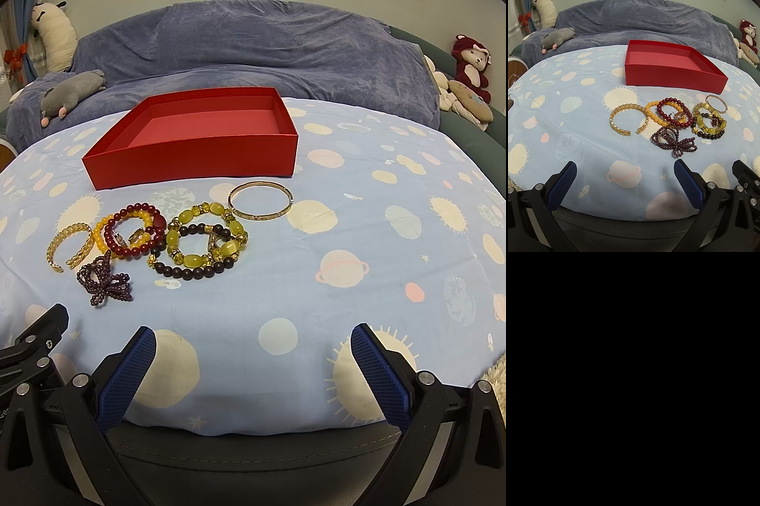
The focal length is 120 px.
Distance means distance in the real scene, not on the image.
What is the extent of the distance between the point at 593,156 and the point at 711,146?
170 millimetres

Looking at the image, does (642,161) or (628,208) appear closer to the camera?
(628,208)

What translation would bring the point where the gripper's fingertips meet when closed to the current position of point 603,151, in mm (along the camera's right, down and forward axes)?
(-28, -2, 17)

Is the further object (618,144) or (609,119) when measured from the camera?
(609,119)

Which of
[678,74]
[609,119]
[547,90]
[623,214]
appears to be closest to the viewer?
[623,214]

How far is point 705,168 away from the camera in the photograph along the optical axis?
13.3 centimetres

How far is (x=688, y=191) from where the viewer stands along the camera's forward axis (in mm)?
79

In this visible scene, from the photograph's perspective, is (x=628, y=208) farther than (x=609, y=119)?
No

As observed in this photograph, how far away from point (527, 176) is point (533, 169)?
0.016 m

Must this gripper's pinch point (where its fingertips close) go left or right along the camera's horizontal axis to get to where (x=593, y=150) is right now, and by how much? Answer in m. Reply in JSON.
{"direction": "left", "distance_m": 0.042}

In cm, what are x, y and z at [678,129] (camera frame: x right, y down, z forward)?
(6.0, 0.5, 15.5)

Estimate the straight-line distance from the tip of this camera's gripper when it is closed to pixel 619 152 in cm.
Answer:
1.9

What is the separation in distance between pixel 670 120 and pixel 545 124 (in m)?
0.213

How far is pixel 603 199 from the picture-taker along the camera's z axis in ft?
0.362

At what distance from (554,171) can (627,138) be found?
0.112 m

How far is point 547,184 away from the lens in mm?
62

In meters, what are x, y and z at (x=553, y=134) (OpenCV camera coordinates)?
(-0.130, 0.014, 0.160)

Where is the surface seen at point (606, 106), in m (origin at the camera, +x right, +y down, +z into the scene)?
(-0.047, -0.033, 0.198)

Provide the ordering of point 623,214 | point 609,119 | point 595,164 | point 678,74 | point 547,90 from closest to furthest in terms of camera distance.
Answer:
point 623,214, point 595,164, point 609,119, point 678,74, point 547,90

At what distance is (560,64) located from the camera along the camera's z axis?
1.115 feet

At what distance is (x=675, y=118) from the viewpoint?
17.6cm

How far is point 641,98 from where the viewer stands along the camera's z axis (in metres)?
0.212

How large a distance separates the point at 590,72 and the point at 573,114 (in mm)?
160

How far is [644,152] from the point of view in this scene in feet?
0.491

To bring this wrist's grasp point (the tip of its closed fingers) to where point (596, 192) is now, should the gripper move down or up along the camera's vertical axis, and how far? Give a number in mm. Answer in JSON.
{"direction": "down", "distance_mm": 40}

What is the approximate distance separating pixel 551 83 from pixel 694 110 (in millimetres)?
352

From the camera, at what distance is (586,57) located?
365mm
